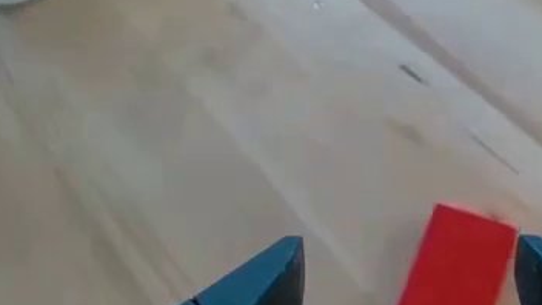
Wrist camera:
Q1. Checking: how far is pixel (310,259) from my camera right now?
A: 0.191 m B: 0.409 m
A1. A

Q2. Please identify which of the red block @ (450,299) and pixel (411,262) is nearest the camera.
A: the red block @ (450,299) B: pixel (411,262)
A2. A

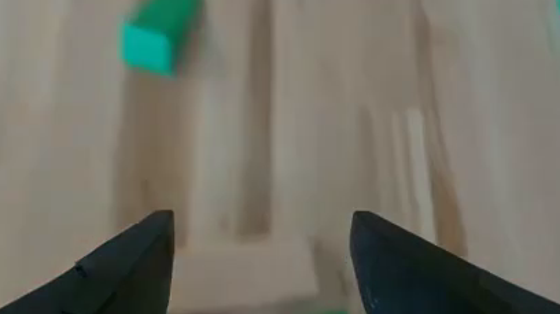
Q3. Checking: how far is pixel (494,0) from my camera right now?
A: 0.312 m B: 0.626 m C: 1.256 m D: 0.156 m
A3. A

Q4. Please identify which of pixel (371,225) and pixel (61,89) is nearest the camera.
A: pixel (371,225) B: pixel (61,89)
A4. A

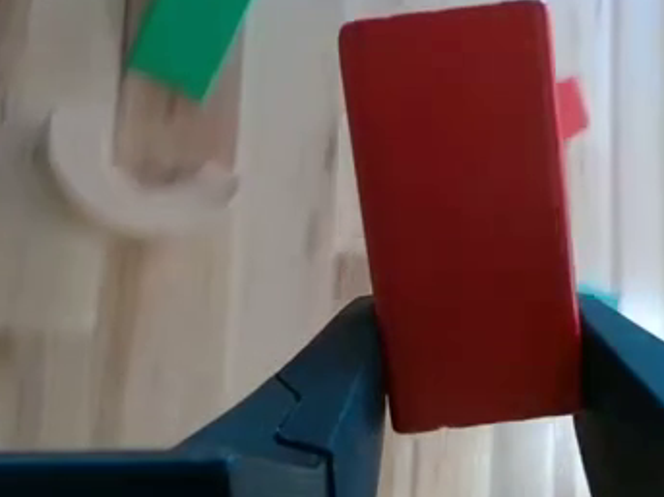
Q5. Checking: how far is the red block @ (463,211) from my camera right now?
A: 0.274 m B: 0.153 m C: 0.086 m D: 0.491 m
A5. C

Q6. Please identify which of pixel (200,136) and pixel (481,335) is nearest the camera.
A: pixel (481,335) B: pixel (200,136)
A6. A

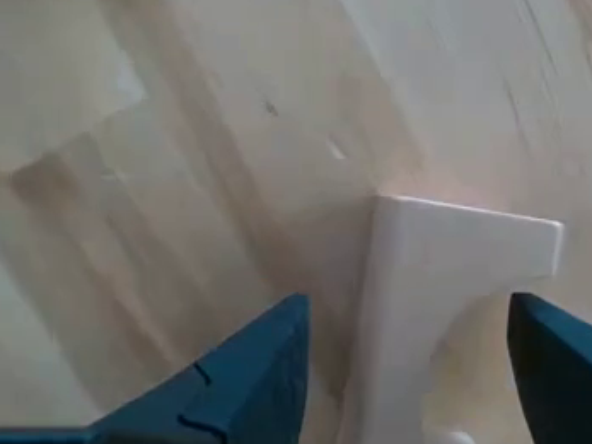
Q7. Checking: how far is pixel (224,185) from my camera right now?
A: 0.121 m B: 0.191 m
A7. A

